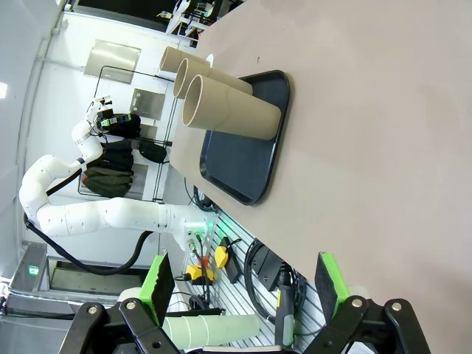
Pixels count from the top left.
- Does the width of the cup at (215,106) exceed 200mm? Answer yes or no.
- no
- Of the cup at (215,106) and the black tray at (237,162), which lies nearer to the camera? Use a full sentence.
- Between the black tray at (237,162) and the cup at (215,106), the nearer to the camera turns out to be the cup.
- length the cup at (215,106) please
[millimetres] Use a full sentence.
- The object referred to as the cup at (215,106) is roughly 167mm long.
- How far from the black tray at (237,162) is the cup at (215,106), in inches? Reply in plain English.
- Straight-line distance, the cup at (215,106) to the black tray at (237,162): 8.4in.
